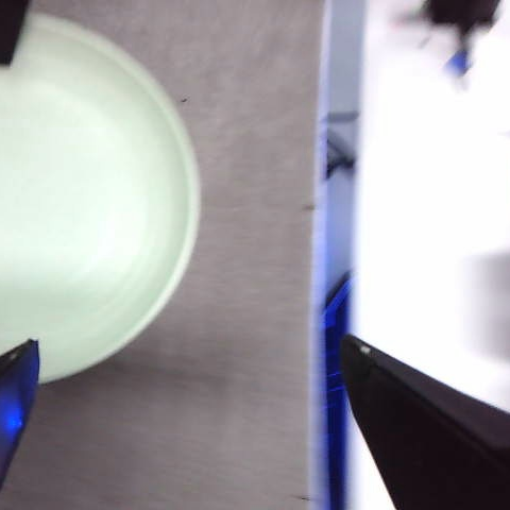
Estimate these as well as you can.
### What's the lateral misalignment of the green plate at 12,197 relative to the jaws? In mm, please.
left by 92 mm

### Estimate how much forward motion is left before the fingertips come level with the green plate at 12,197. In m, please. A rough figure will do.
0.13 m

